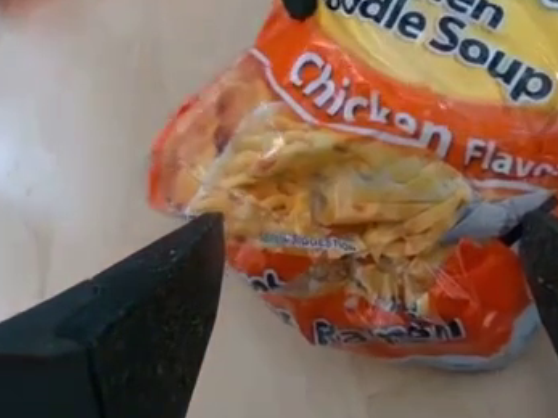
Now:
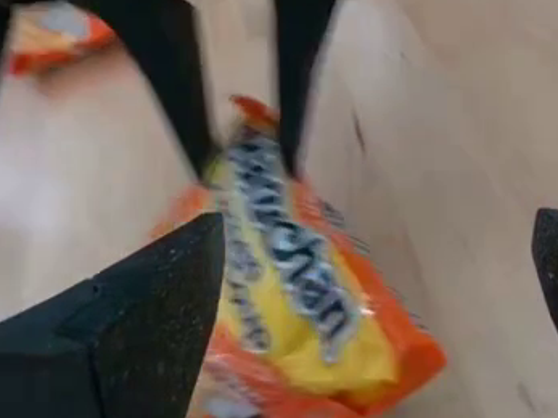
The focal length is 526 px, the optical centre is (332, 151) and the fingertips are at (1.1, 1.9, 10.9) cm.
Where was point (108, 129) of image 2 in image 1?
[83, 51]
